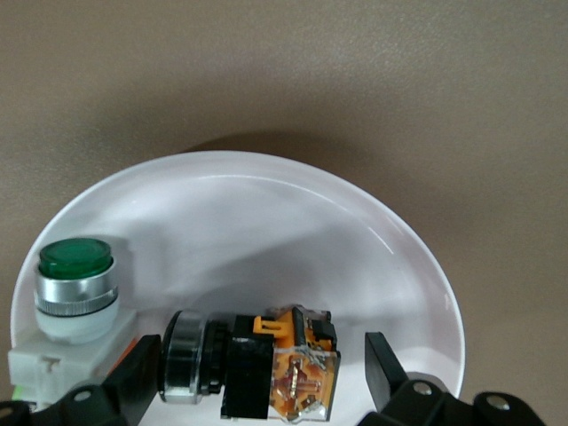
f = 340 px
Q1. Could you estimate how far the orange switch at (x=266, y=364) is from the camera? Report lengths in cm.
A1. Estimated at 13.2 centimeters.

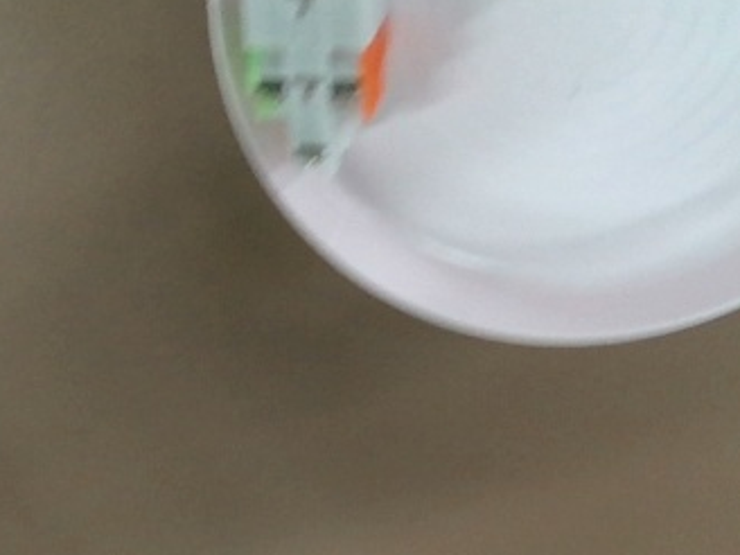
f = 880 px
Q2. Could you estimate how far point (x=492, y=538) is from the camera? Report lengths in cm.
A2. Estimated at 33.9 centimeters.

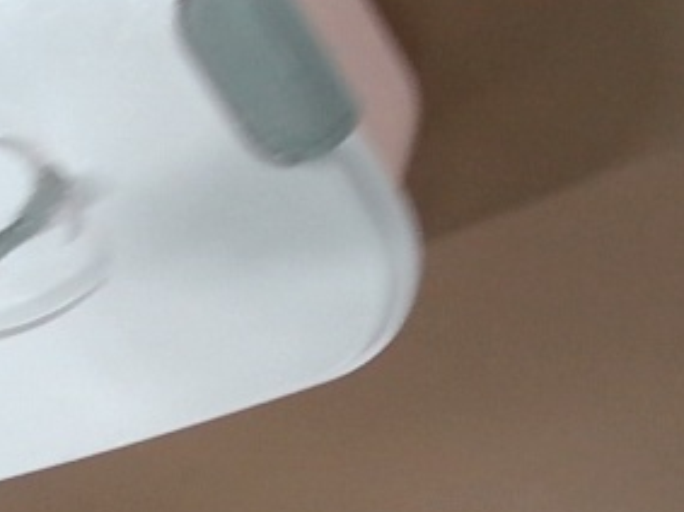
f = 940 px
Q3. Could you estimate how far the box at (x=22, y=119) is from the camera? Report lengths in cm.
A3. Estimated at 32.7 centimeters.

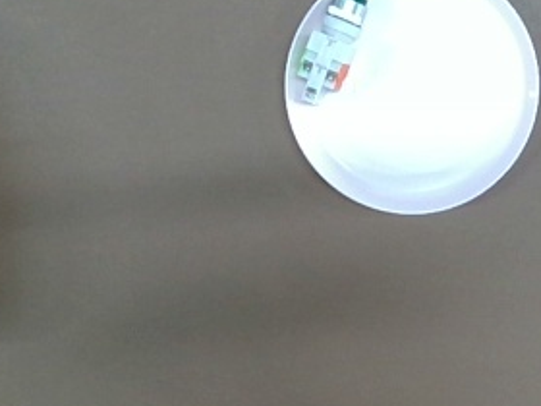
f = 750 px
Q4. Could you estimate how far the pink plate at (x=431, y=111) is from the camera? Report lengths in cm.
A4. Estimated at 54.7 centimeters.

